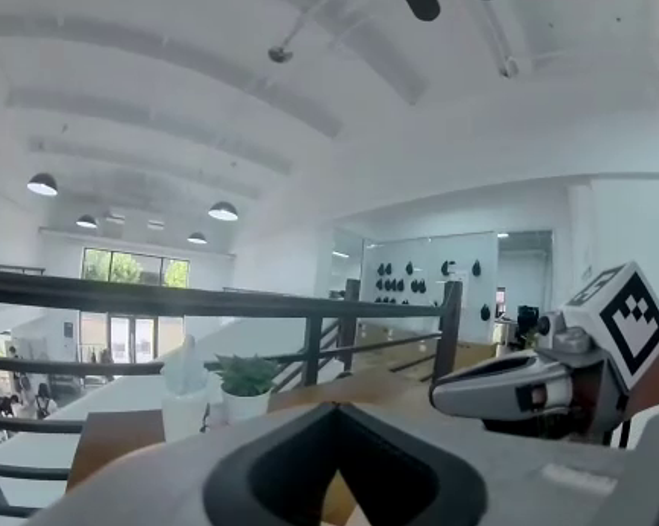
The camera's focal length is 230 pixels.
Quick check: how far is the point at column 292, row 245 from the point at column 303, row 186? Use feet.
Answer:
3.6 feet
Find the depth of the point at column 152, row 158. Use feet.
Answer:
12.2 feet
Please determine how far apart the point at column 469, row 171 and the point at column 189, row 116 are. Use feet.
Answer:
13.1 feet
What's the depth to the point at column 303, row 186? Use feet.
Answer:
13.4 feet
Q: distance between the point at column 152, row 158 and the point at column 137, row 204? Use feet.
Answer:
5.1 feet
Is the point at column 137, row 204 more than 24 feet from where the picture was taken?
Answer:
No
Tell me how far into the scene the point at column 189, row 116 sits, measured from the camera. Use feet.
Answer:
10.0 feet
